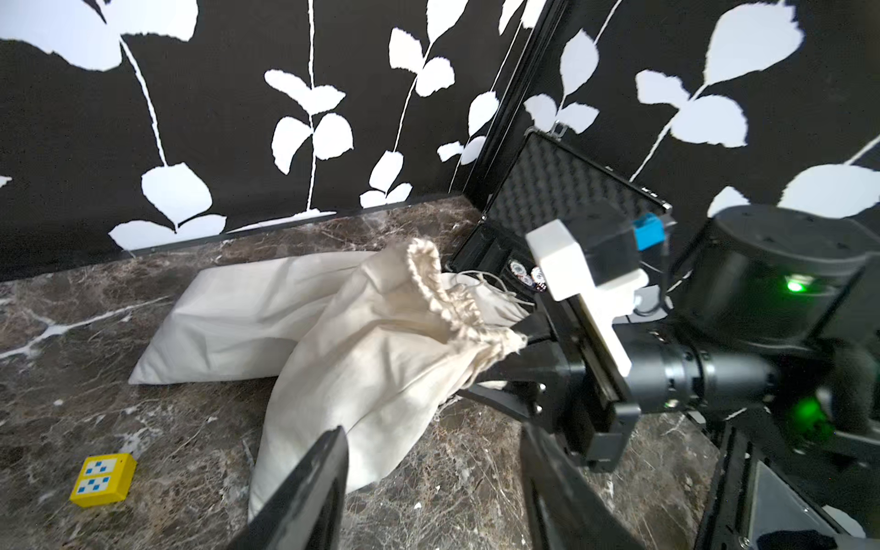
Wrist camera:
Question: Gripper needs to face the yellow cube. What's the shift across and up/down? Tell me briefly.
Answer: Translate 0.277m left and 0.182m down.

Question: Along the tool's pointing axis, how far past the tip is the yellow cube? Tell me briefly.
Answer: 0.090m.

